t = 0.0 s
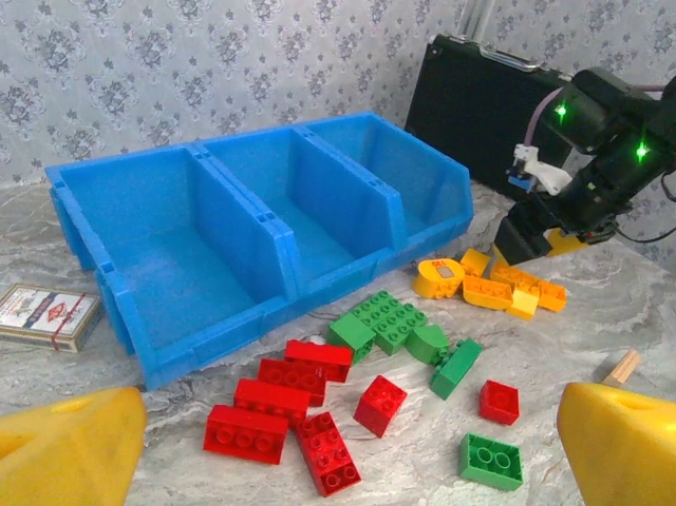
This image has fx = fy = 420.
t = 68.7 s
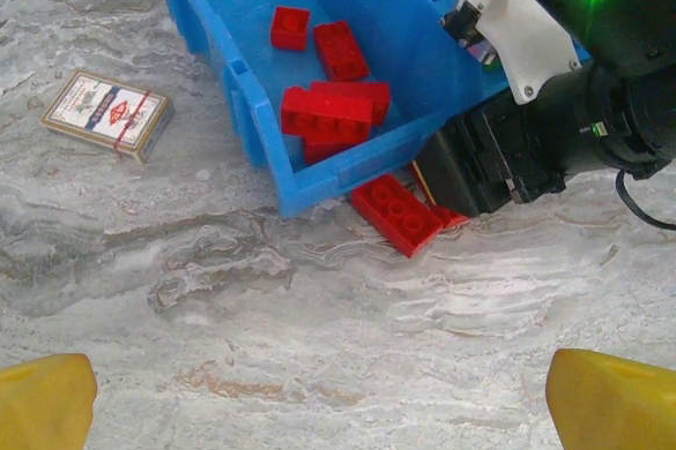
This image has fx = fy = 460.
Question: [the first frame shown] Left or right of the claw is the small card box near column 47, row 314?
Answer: Left.

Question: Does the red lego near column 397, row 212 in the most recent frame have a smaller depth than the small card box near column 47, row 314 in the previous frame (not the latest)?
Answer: Yes.

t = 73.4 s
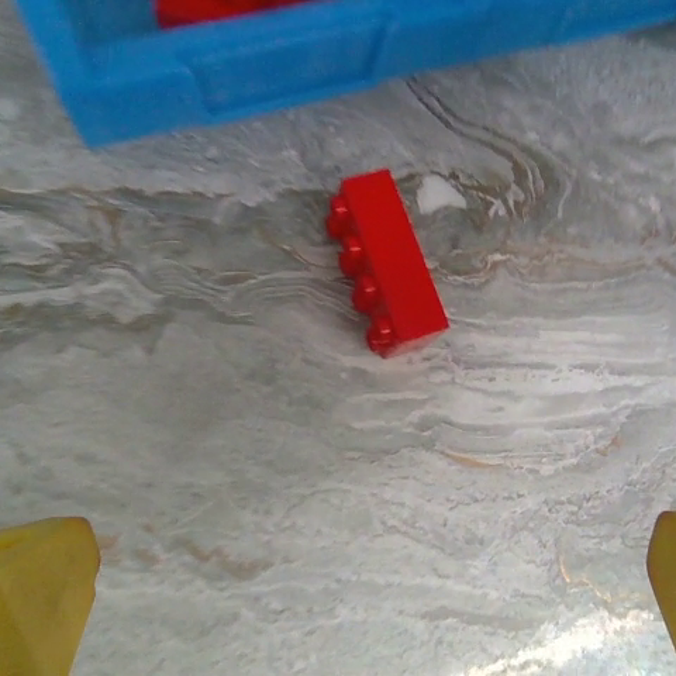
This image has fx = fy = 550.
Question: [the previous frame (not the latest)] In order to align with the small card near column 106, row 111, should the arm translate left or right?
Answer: Left.

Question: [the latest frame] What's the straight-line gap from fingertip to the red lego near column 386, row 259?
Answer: 121 mm.

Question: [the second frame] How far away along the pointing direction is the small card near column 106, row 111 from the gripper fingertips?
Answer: 294 mm.

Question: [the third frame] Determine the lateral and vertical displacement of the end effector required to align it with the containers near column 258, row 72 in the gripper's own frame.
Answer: Left by 38 mm and up by 73 mm.

